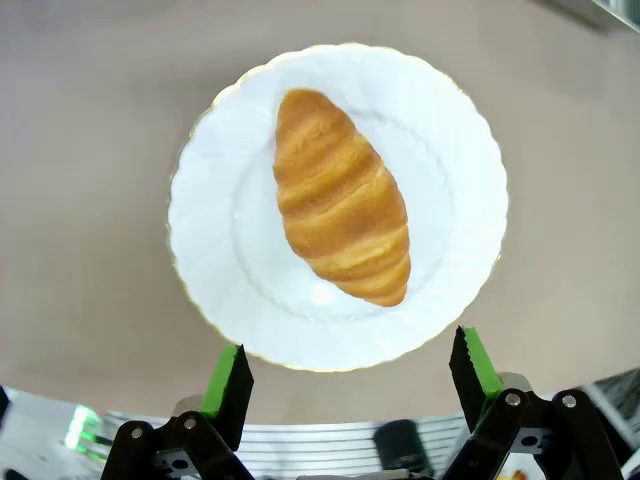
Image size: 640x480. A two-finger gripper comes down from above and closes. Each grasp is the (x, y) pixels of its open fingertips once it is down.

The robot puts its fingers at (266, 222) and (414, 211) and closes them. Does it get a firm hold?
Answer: Yes

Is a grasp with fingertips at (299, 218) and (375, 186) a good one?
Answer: No

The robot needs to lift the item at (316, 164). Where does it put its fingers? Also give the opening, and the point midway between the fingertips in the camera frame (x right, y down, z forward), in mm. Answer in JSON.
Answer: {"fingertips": [[266, 232], [413, 191]], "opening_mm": 90, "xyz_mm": [12, -20, 210]}

